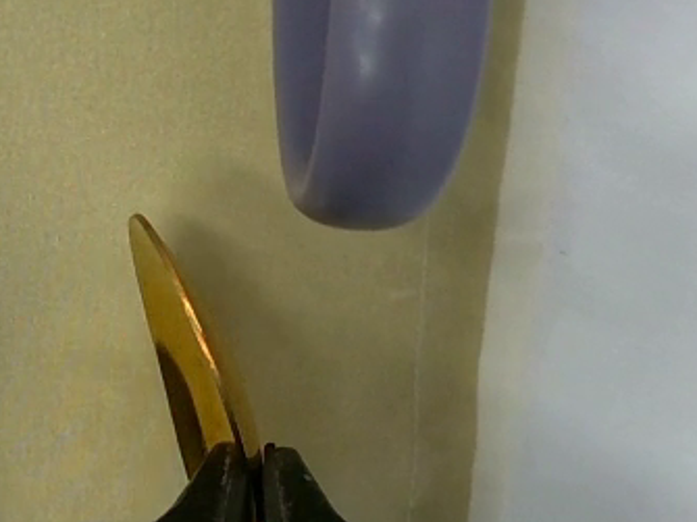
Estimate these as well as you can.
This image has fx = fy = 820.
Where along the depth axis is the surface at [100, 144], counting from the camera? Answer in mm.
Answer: 148 mm.
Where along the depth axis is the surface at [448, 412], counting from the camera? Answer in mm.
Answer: 173 mm.
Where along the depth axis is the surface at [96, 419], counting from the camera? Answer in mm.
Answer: 158 mm.
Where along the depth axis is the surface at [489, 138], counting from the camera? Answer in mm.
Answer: 163 mm.
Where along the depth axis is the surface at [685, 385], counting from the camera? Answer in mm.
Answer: 185 mm.
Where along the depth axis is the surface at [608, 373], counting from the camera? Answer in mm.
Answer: 180 mm.
